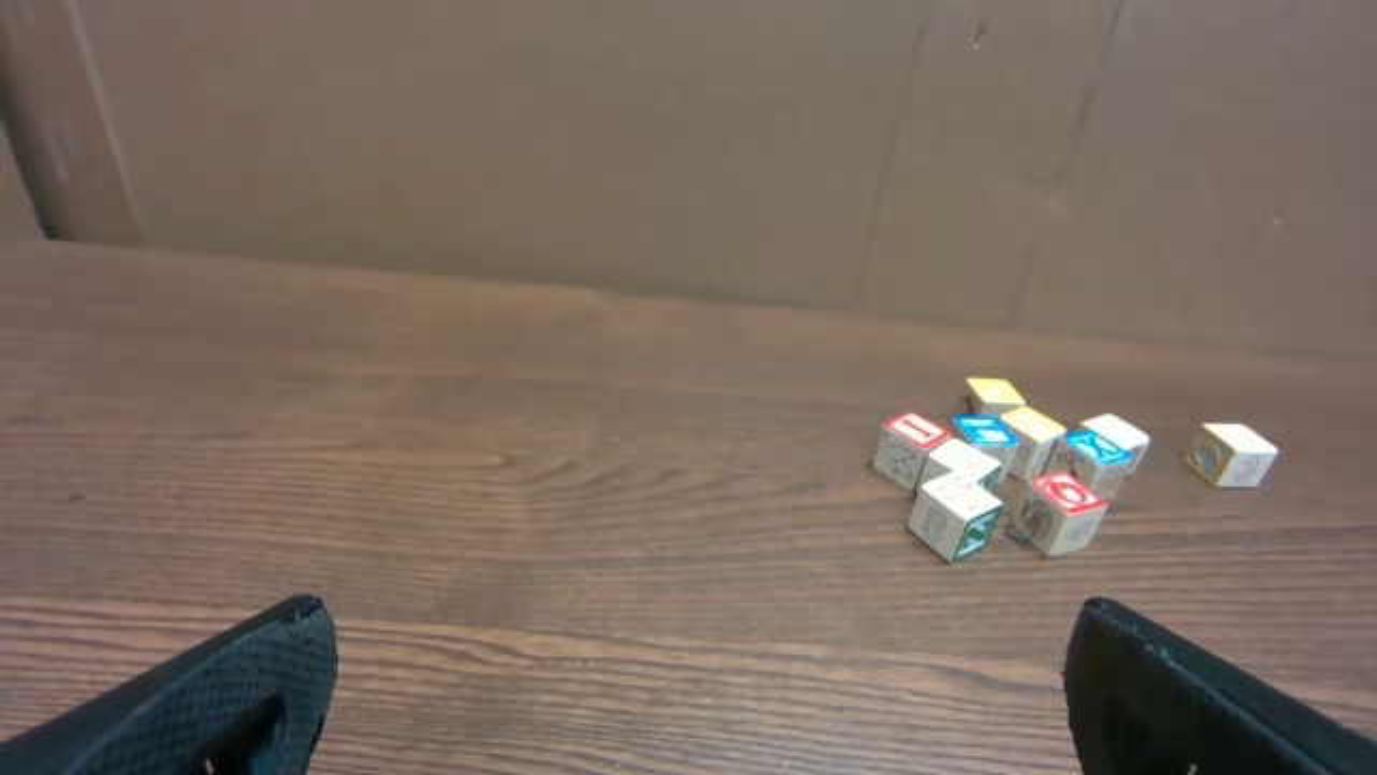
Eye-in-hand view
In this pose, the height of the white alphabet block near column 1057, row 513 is 3.1 centimeters.
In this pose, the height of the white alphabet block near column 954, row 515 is 3.0 centimeters.
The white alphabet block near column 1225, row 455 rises 3.0 centimeters from the work surface.
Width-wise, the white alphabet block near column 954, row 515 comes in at 4.6 centimeters.
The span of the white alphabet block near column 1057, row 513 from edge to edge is 4.0 centimeters.
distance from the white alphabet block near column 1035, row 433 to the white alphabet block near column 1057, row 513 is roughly 7.2 centimeters
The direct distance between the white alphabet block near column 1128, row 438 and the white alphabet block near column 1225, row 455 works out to 6.9 centimeters.
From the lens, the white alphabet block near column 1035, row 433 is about 41.9 centimeters away.
